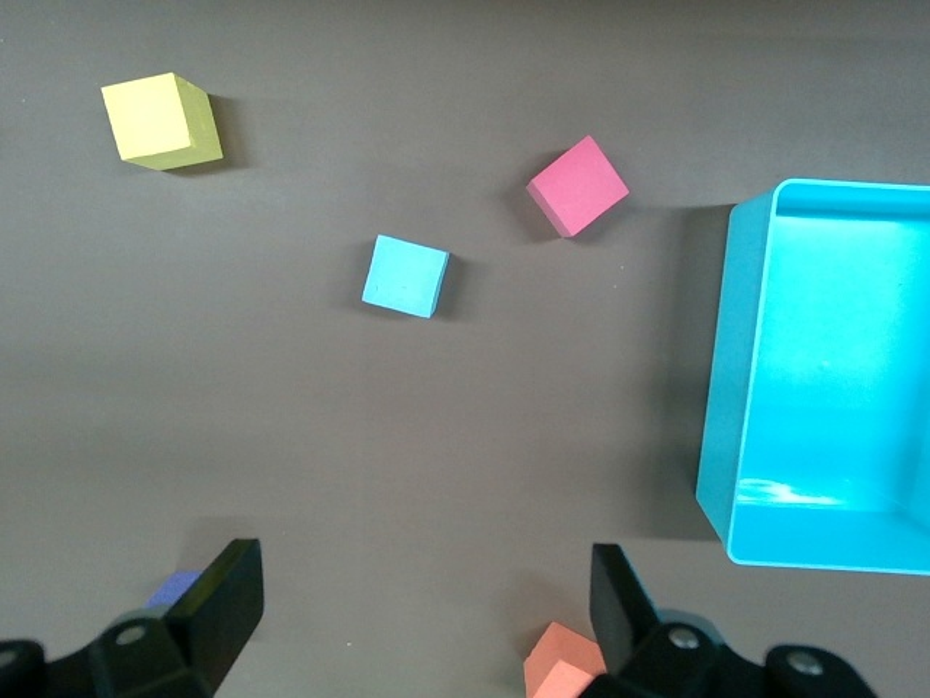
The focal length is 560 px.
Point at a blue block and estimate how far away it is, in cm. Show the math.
Position in the image: (404, 275)
Edges: (369, 267), (441, 286)
Span in pixels = √((441 − 369)² + (286 − 267)²) = 74 px
Real span ≈ 6.4 cm
Depth = focal length × real span ÷ span in pixels = 560 × 6.4 ÷ 74 = 48.4 cm
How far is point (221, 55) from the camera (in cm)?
51.5
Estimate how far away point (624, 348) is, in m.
0.55
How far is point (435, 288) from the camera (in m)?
0.49
